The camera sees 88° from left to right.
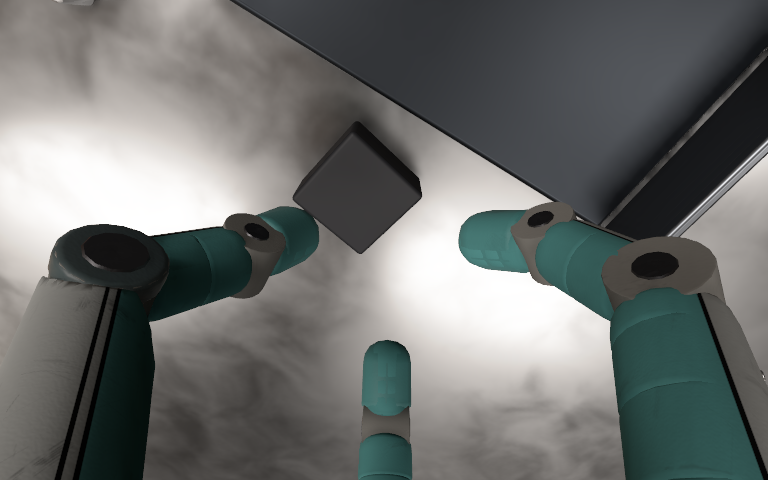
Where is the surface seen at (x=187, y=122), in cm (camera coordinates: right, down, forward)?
(-13.0, -7.8, 26.5)

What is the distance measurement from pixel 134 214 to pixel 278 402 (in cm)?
21.5

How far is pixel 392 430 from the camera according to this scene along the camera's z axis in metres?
0.16

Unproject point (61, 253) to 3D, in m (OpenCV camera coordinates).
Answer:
(-0.065, 0.003, 0.081)

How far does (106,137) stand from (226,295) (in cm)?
22.8

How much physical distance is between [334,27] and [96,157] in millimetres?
189

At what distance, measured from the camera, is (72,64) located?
250 millimetres

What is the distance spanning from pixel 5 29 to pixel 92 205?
0.379ft

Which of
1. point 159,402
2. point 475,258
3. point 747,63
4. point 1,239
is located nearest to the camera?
point 475,258

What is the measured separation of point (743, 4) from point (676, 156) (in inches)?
3.38

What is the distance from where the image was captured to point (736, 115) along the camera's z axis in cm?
23.5

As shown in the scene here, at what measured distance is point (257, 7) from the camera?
227mm

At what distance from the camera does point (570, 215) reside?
0.12 meters

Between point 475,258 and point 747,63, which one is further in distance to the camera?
point 747,63

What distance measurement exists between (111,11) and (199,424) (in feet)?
1.19

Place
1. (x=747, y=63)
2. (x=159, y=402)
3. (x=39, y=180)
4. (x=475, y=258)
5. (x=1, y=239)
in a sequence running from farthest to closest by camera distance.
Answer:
(x=159, y=402)
(x=1, y=239)
(x=39, y=180)
(x=747, y=63)
(x=475, y=258)

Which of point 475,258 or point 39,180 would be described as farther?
point 39,180

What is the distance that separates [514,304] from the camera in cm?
32.9

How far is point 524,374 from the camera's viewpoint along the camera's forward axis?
0.36 meters

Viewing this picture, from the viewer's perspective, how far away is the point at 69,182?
0.940 ft

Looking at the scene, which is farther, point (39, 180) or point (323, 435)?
point (323, 435)

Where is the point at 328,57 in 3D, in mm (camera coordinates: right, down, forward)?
(-33, -109, 238)

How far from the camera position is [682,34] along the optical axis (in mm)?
229
